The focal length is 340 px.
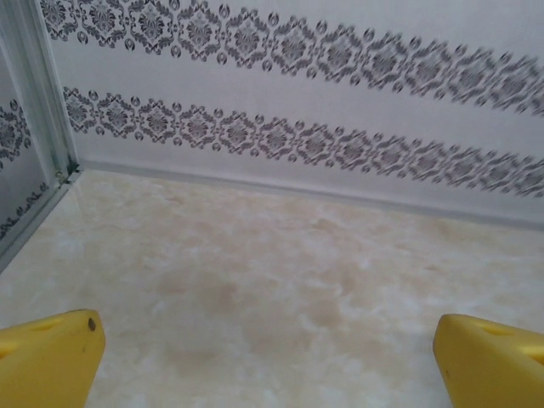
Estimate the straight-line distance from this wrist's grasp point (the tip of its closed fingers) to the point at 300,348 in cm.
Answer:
26.5

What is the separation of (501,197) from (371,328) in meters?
0.366

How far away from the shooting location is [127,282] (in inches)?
14.38

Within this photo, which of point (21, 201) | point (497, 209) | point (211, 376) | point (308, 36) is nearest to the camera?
point (211, 376)

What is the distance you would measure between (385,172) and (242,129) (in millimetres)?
235

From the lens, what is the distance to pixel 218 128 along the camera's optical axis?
49.7cm

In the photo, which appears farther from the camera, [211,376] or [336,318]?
[336,318]

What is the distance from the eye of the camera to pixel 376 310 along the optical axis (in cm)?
38.0

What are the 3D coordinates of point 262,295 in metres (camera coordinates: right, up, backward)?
(-0.005, -0.099, -0.376)

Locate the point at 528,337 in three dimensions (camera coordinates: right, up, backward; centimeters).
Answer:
(5.9, -3.0, -7.5)

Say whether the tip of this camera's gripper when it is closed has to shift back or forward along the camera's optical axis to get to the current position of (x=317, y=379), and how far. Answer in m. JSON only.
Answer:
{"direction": "forward", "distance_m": 0.219}

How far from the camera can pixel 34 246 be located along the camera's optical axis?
0.384 m

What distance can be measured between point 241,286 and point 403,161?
0.320 metres

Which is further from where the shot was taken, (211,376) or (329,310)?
(329,310)

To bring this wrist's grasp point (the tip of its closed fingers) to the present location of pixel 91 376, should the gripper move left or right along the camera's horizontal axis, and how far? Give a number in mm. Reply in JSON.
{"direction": "left", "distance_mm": 48}

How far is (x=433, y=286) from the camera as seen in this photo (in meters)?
0.420

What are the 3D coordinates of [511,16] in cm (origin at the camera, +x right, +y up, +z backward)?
(29.3, 22.8, -39.6)

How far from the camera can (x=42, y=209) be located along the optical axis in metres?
0.448

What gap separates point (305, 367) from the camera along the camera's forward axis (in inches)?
12.60

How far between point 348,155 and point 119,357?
400 millimetres

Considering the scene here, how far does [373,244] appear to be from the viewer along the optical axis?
0.464m

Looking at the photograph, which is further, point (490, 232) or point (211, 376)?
point (490, 232)

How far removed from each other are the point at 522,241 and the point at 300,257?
36.6 centimetres

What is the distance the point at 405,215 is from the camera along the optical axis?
0.525 meters

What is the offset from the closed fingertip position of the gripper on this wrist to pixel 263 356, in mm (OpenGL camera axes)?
(-4, -111, -230)

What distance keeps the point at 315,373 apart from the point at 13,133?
475 millimetres

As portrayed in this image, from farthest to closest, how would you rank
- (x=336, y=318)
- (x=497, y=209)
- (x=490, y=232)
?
1. (x=497, y=209)
2. (x=490, y=232)
3. (x=336, y=318)
